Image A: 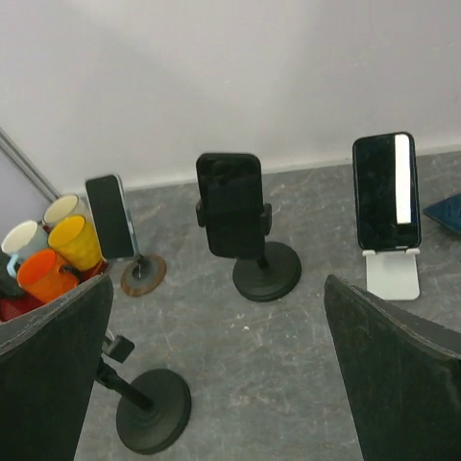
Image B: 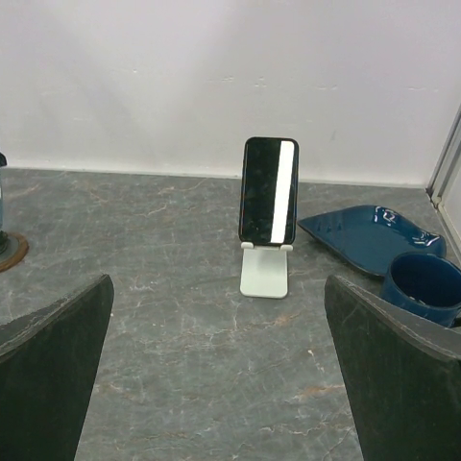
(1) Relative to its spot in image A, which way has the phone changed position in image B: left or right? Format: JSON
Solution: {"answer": "left"}
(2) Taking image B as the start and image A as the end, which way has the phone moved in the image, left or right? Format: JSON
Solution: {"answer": "right"}
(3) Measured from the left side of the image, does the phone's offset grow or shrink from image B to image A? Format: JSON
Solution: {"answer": "grow"}
